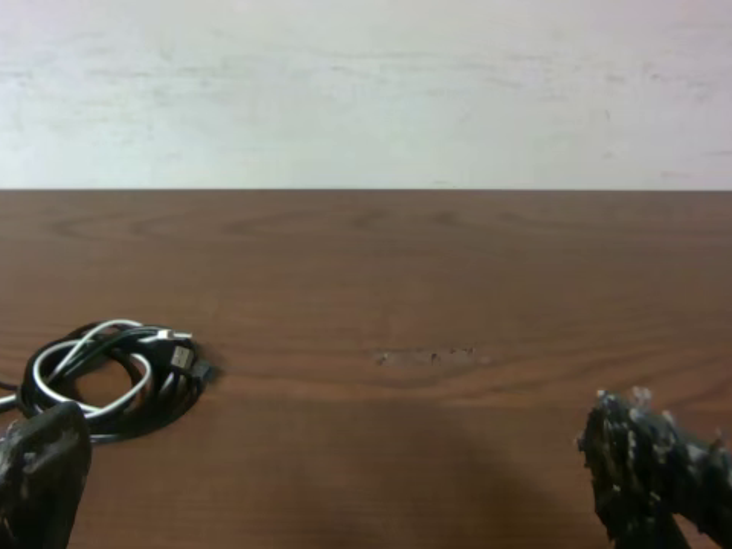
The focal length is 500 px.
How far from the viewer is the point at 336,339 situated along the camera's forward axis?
0.369 meters

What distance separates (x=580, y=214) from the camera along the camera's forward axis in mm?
557

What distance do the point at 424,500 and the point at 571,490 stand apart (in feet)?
0.258

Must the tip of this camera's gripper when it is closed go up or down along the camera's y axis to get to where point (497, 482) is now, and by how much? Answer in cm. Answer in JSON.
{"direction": "down", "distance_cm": 7.8}

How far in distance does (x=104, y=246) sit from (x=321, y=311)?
0.803ft

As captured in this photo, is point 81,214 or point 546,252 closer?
point 546,252

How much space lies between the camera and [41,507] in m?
0.077

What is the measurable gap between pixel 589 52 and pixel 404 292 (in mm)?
332

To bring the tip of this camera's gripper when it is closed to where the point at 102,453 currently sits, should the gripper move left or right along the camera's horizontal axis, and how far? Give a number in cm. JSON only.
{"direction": "left", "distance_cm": 14.5}

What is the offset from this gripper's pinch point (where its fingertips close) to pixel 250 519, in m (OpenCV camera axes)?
(-0.051, 0.090, 0.153)

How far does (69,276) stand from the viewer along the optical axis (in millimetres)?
427

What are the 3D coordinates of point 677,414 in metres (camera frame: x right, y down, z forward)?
(0.193, 0.087, 0.322)

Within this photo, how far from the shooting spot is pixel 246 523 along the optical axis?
0.806 feet

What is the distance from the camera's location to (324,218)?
1.751 ft

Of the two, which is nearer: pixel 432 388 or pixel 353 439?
pixel 353 439

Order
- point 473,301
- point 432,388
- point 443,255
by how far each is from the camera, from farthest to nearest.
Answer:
point 443,255 → point 473,301 → point 432,388

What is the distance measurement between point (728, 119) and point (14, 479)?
2.295ft

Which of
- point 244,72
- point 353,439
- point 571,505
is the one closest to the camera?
point 571,505

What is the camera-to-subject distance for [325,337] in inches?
14.56

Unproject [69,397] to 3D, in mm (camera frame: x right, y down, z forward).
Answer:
(-194, 81, 308)

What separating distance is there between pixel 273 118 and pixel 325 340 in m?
0.294

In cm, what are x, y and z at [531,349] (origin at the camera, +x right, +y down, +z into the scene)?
(11.8, 5.4, 36.7)

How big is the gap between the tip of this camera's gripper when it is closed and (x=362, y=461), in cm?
19.9

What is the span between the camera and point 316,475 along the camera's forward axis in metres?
0.272

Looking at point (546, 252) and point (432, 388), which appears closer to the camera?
point (432, 388)

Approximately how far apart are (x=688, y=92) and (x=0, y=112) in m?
0.767

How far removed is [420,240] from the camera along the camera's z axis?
499 millimetres
